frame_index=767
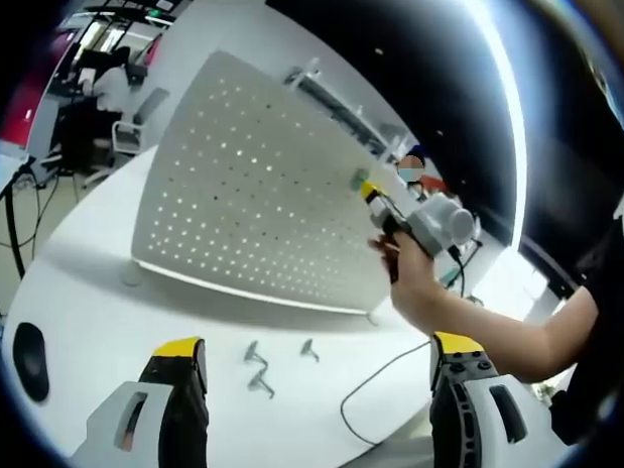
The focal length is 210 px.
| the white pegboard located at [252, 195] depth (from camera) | 31.9 cm |
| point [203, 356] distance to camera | 9.1 cm |
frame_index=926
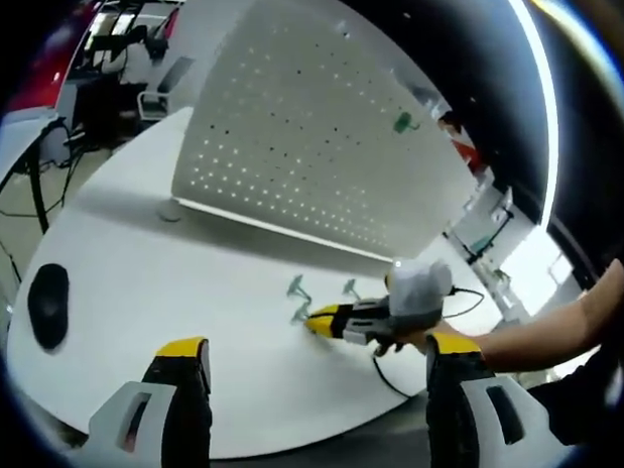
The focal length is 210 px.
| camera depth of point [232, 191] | 35.1 cm |
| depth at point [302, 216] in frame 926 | 43.1 cm |
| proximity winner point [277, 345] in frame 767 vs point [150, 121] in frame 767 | Point [277, 345] in frame 767 |
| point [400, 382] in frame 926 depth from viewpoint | 28.5 cm |
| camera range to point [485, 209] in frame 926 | 378.1 cm |
